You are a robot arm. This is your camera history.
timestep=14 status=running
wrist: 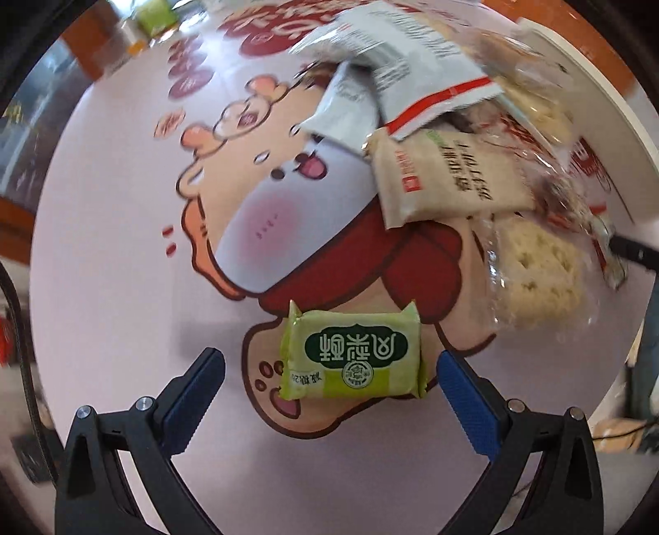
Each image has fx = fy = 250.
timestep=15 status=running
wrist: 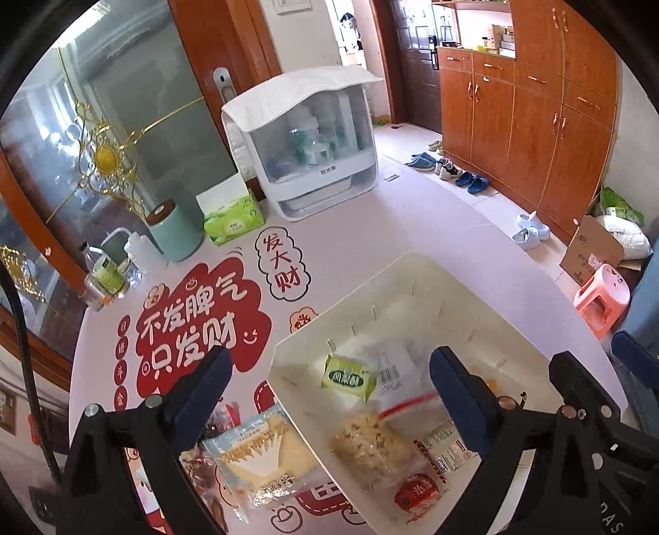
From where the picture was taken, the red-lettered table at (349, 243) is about 47.3 centimetres away.
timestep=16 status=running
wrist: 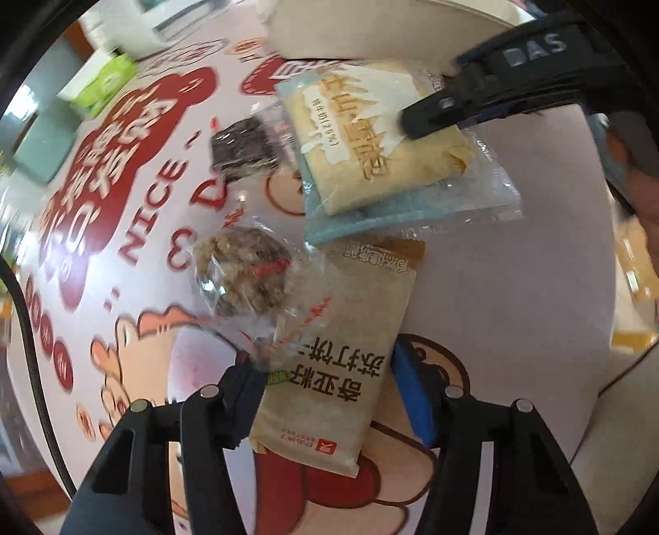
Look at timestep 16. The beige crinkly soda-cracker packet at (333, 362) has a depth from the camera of 11.5 centimetres.
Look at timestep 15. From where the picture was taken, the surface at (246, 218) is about 53.6 centimetres away.
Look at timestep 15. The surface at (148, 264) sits 54.4 centimetres from the camera.
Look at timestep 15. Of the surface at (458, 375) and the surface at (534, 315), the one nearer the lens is the surface at (458, 375).
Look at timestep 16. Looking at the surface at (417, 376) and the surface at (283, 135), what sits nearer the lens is the surface at (417, 376).
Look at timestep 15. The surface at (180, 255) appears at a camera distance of 55.4 centimetres.
